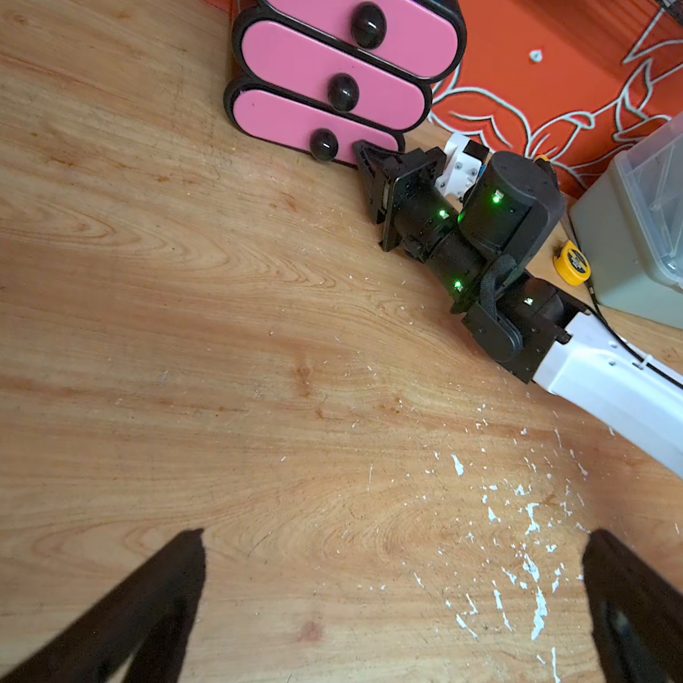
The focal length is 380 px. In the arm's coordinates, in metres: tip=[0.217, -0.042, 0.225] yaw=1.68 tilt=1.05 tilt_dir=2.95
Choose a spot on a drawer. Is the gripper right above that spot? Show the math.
Drawer: pixel (283, 58)
Spot straight below the gripper: (244, 553)
Error right in the image: about -0.046 m, after correcting for the viewing angle (in raw pixels, the point is right of the landing spot)
Error up in the image: about 0.359 m
Image right, in the arm's axes = (cos(yaw), sin(yaw)) = (cos(1.68), sin(1.68)) = (-0.109, 0.994)
Image up, in the arm's axes = (-sin(yaw), cos(yaw)) = (-0.994, -0.109)
Move = error right * image right + error up * image up = -0.046 * (-0.109, 0.994) + 0.359 * (-0.994, -0.109) = (-0.352, -0.085) m
Target = tip + move = (0.217, -0.042) + (-0.352, -0.085) = (-0.135, -0.127) m
Distance to move = sqrt((-0.352)^2 + (-0.085)^2) = 0.362 m
Lined up (within 0.02 m)? 0.362 >= 0.02, so no
